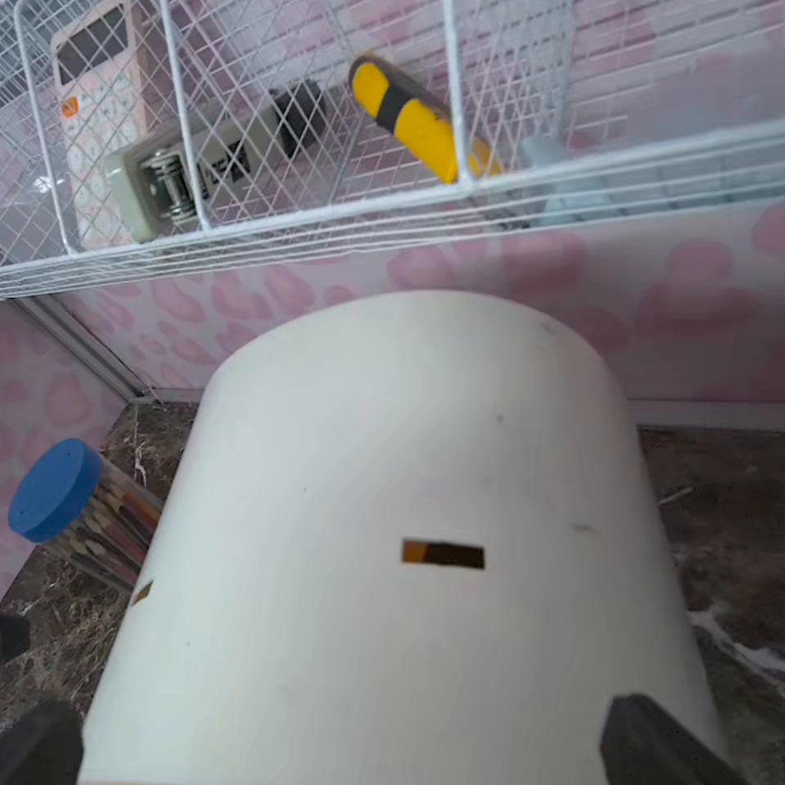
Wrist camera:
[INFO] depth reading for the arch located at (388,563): 15.1 cm
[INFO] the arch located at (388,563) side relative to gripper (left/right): right
